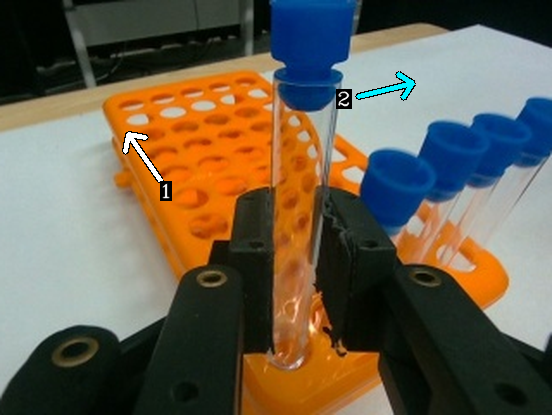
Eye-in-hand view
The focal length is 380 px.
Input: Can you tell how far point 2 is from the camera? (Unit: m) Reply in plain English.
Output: Measured from the camera, point 2 is 0.426 m away.
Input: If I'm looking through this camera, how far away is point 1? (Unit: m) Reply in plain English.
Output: Measured from the camera, point 1 is 0.229 m away.
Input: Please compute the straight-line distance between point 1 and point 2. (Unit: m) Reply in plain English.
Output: Measured point to point, point 1 and point 2 are 0.328 m apart.
